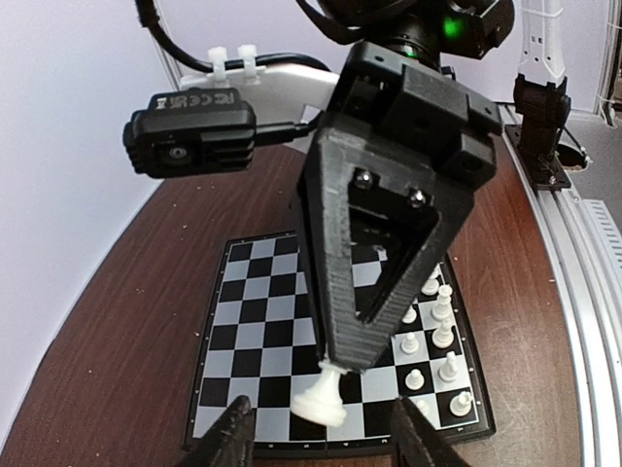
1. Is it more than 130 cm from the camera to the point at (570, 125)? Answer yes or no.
no
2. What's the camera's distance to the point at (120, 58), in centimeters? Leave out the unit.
54
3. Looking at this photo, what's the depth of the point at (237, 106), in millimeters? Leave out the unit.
111
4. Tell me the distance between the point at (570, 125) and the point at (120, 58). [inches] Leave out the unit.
38
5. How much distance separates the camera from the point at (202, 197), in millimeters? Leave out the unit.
575
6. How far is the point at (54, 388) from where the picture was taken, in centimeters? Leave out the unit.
33
